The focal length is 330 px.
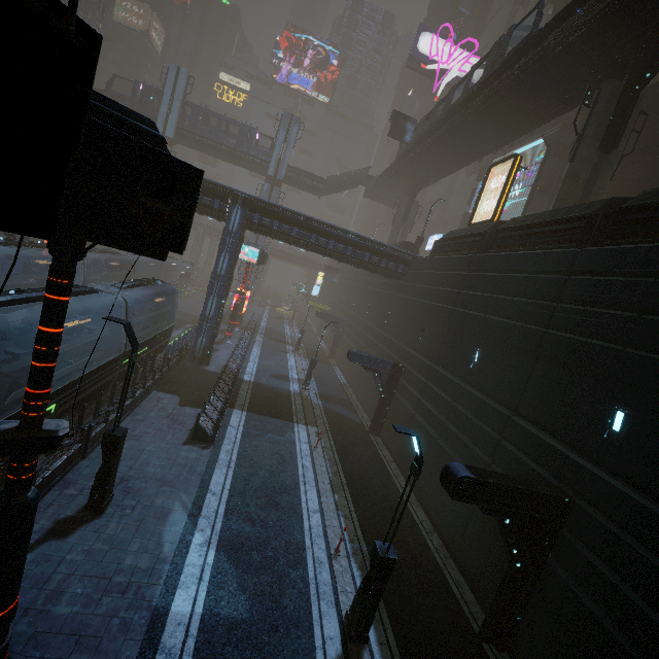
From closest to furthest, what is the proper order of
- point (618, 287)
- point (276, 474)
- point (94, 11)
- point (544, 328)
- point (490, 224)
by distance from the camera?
point (618, 287), point (544, 328), point (276, 474), point (490, 224), point (94, 11)

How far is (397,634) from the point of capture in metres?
8.84

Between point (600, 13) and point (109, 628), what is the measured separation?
27.4 metres

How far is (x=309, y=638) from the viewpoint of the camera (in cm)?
804

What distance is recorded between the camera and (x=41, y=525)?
8664 millimetres

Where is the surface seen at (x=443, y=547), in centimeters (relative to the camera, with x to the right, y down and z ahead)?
(443, 847, 1282)

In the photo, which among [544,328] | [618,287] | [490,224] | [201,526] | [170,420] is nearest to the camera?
[618,287]

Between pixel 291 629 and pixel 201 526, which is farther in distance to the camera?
pixel 201 526

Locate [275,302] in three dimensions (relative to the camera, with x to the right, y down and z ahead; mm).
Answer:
(-12920, -6521, 78750)

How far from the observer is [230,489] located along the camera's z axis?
12.2 metres

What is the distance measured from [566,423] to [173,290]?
916 inches

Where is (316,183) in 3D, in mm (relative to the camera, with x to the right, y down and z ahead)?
(-1774, -20078, 45406)

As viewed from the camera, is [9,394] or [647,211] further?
[9,394]

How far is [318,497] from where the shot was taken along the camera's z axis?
43.9 ft

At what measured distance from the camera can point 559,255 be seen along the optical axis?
1145 centimetres

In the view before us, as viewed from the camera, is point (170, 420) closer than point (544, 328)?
No

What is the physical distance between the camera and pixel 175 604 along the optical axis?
784 cm

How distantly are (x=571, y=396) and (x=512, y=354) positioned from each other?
115 inches

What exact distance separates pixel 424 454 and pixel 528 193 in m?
26.8

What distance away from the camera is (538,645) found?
28.8 feet

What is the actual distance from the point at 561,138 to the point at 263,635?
3871 centimetres

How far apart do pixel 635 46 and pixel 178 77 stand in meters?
43.9

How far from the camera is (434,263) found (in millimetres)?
20609
